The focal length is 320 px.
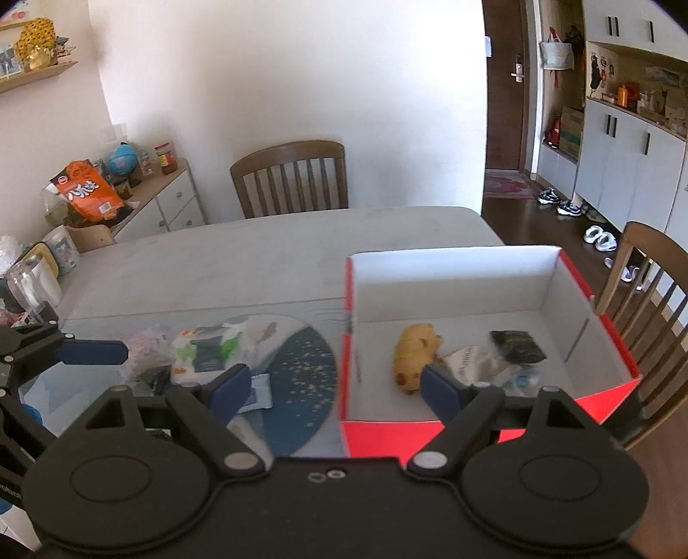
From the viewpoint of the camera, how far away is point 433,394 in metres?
0.12

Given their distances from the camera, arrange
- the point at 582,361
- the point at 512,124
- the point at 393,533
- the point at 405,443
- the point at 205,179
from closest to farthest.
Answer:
the point at 393,533 → the point at 405,443 → the point at 582,361 → the point at 205,179 → the point at 512,124

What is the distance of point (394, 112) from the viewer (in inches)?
43.33

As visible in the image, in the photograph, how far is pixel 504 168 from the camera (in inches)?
107.19

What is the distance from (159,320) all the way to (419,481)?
54.9 cm

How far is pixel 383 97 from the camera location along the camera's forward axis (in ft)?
3.48

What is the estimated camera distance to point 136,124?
1.09m

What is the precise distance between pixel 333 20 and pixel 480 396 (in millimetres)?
1281

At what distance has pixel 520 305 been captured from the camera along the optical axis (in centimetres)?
39.6

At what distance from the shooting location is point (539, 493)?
0.04m

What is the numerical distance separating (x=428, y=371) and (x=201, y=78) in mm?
1370

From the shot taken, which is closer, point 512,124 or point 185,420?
point 185,420

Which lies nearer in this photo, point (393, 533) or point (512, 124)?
point (393, 533)

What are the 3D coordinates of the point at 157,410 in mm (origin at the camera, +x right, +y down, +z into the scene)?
(-52, 34, 78)

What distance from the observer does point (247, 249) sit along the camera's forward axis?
62.4 centimetres

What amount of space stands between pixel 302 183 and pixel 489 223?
4.758 ft

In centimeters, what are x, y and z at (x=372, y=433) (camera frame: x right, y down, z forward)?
(2.7, 10.4, 22.3)

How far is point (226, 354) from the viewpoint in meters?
0.37

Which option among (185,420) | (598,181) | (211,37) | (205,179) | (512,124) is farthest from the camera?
(512,124)

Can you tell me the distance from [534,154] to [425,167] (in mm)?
2056

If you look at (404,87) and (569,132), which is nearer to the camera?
(404,87)

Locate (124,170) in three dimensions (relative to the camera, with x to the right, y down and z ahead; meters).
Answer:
(-0.926, -0.534, 1.093)

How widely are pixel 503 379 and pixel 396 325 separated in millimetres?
165
